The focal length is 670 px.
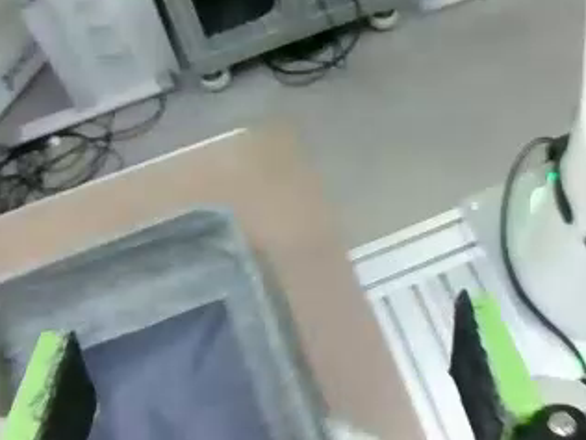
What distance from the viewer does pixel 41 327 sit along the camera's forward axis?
1.662 feet

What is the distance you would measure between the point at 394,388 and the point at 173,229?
0.637 feet

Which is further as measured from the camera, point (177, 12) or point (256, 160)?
point (177, 12)

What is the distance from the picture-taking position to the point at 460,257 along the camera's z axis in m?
0.654

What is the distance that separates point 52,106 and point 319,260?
5.025ft

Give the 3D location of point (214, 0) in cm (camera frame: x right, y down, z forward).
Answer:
(-19.8, -55.9, 165.1)

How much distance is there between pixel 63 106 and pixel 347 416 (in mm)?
1601

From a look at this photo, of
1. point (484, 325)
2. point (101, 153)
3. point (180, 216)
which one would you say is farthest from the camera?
point (101, 153)

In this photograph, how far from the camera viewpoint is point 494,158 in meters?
1.536

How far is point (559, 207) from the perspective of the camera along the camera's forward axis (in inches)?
19.48

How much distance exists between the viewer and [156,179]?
0.585m

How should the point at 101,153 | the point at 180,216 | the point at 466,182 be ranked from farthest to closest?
the point at 101,153
the point at 466,182
the point at 180,216

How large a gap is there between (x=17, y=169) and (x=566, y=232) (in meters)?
1.584

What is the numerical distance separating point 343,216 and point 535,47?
2.346 ft

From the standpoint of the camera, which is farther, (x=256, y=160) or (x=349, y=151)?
(x=349, y=151)

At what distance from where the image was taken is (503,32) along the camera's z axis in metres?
1.723

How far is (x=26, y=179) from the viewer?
172.1 centimetres

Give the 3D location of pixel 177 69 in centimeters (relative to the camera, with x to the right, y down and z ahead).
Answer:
(-31.6, -41.1, 179.3)

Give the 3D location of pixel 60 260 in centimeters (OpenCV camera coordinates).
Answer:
(-16.4, 3.1, 45.6)

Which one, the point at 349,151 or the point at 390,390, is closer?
the point at 390,390

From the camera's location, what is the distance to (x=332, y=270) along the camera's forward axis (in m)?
0.523

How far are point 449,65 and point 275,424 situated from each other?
141.0 cm

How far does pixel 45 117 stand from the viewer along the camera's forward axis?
1.796 meters
